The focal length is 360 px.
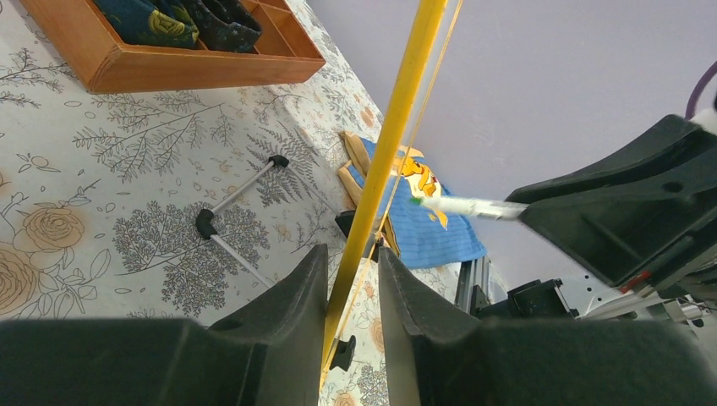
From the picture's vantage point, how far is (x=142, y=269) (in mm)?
231

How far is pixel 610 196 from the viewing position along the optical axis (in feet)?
0.63

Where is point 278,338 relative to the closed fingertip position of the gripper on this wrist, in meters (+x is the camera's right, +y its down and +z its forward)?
(-0.011, 0.002, -0.093)

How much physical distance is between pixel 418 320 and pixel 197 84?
0.35 meters

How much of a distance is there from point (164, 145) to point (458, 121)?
26.74 inches

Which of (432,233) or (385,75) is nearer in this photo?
(432,233)

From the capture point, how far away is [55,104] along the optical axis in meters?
0.24

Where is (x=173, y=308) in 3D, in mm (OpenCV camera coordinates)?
(-121, 66, 234)

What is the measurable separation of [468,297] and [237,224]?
0.48m

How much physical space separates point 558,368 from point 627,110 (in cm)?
89.7

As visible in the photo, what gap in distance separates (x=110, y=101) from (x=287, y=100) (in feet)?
0.83

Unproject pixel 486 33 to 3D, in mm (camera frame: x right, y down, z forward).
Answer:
(265, -364, 757)

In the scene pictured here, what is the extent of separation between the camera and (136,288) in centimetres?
22.2

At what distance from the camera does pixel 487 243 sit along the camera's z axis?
3.007ft

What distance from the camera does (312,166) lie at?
1.518 feet

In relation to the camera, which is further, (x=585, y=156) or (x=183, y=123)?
(x=585, y=156)

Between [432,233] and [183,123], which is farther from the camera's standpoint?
[432,233]

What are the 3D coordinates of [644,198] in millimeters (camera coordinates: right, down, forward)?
(151, -5, 191)

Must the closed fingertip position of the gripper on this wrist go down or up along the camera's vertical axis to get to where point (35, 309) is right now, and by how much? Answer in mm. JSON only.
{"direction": "down", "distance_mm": 33}

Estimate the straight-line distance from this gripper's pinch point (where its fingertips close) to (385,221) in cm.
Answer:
34.9

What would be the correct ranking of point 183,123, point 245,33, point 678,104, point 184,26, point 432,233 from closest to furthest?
point 184,26 < point 183,123 < point 245,33 < point 432,233 < point 678,104

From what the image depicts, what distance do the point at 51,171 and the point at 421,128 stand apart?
74.5cm

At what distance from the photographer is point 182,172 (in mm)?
294

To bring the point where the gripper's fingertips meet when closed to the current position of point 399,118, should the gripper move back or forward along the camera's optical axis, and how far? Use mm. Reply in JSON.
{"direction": "back", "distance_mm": 47}

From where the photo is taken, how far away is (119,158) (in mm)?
257

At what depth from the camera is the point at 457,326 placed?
0.07 metres

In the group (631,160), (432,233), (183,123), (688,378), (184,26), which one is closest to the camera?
(688,378)
